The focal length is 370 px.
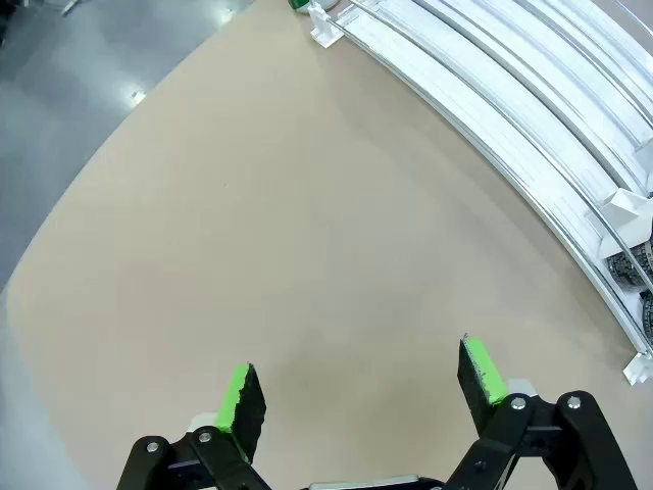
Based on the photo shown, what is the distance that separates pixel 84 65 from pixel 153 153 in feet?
6.177

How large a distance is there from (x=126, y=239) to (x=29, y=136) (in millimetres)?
2053

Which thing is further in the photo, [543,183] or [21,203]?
[21,203]

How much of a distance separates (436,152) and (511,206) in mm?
65

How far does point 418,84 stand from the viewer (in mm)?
251

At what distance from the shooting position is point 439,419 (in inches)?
8.92

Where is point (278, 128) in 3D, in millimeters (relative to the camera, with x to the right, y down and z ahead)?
(-37, -93, 272)

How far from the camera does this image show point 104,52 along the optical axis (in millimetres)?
1474

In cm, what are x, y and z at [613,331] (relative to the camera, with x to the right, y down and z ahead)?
(20.8, 5.9, 20.6)

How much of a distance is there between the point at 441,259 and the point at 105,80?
1853 millimetres

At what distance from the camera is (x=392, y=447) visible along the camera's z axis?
230 mm

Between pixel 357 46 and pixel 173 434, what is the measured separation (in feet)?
1.153

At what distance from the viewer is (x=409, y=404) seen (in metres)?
0.232

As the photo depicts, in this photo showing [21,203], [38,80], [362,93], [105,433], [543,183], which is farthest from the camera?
[38,80]

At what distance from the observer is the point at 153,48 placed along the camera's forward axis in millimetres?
1394

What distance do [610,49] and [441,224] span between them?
23.3 centimetres

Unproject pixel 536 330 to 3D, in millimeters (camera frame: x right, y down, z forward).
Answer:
(142, 54, 219)

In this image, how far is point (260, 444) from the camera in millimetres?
250

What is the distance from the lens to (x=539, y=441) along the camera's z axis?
0.282ft

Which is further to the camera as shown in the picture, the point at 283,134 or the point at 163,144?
the point at 163,144

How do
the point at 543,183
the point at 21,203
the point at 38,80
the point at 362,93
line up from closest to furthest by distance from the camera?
1. the point at 543,183
2. the point at 362,93
3. the point at 21,203
4. the point at 38,80

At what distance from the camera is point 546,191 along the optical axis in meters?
0.221

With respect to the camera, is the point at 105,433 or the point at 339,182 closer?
the point at 339,182
